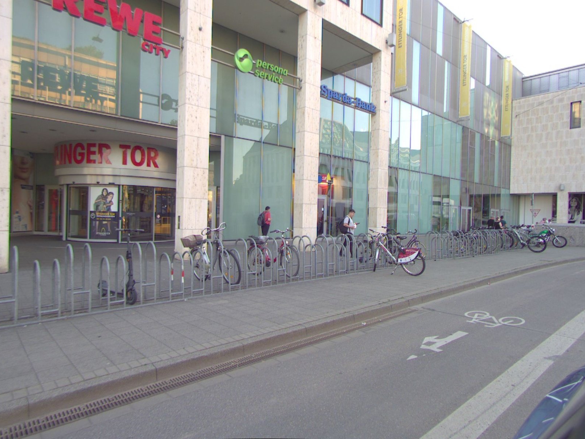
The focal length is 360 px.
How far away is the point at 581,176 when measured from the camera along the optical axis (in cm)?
3671

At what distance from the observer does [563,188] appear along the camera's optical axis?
3776 centimetres

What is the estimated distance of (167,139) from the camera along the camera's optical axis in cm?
1451

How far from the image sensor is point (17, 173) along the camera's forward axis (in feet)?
56.1

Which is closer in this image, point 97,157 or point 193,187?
point 193,187

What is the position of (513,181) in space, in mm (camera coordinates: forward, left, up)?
(40711, -23555, 3901)

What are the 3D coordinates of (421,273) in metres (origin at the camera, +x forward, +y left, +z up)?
(9.23, -3.16, -1.28)

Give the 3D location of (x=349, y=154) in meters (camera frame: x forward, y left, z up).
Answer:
(21.35, -3.27, 3.61)

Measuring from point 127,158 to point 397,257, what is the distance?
1129cm

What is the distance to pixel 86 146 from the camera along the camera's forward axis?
1428 cm

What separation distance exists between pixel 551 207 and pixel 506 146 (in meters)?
7.91

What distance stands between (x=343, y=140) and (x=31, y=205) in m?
17.2

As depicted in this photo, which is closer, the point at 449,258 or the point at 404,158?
the point at 449,258

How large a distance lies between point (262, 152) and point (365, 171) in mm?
8062

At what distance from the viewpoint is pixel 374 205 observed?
17.9m

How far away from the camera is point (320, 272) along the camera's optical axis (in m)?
8.47

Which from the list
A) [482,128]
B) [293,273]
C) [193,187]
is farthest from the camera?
[482,128]

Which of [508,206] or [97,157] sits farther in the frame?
[508,206]

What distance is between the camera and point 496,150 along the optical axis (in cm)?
4195

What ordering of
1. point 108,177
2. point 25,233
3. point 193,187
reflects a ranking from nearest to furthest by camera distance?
point 193,187, point 108,177, point 25,233

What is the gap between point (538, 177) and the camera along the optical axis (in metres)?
39.2

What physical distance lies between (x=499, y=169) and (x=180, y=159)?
133 feet

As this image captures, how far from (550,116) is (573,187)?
7.23 m
